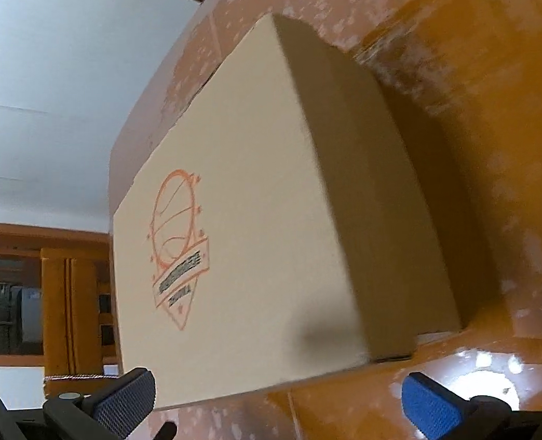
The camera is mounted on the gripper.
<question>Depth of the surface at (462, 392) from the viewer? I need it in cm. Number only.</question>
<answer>20.7</answer>
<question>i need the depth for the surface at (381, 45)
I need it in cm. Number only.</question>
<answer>30.7</answer>
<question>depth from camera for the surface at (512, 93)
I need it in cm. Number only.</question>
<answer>21.2</answer>
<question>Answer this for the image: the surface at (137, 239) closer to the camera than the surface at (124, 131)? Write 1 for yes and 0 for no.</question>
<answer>1</answer>
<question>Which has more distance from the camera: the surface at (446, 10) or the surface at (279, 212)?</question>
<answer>surface at (446, 10)</answer>
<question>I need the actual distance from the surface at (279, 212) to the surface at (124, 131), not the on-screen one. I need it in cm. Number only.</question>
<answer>80.0</answer>
